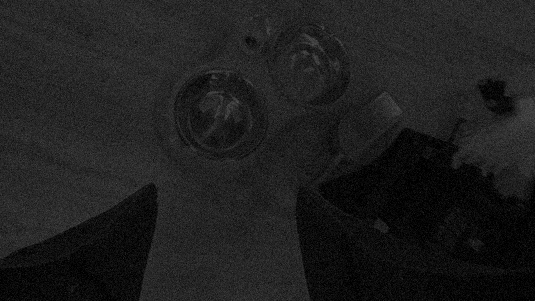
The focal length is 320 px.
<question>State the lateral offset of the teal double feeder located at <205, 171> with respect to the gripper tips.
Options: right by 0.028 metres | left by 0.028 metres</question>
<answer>left by 0.028 metres</answer>
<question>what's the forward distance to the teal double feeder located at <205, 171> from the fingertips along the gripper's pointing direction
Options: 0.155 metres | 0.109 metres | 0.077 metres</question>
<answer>0.155 metres</answer>
